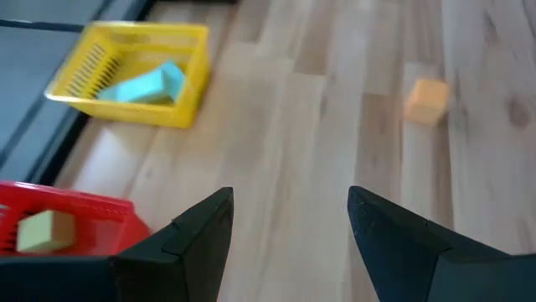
1. Robot: what's my move to the red bin @ column 110, row 227 in my own frame, on all axes (inches)?
Left 6.7 inches; down 4.2 inches; forward 5.2 inches
2. The orange block @ column 427, row 104 sits on which side of the fingers, left or right?
Right
3. Say the depth of the yellow bin @ column 123, row 49. Measure in inches.
Around 13.7 inches
4. can u tell if the yellow bin @ column 123, row 49 is left or right of gripper
Left
5. Give the lateral move that would center the gripper on the yellow-green block @ column 45, row 235. Measure in inches.
Left 8.4 inches
6. how far do I still have to push forward to be even with the orange block @ column 427, row 104
Measure in inches.
Around 6.3 inches
7. How far in front of the tool tip does the yellow-green block @ column 45, row 235 sit along the gripper's axis, ignoring sideways offset (inches)?
Around 4.1 inches
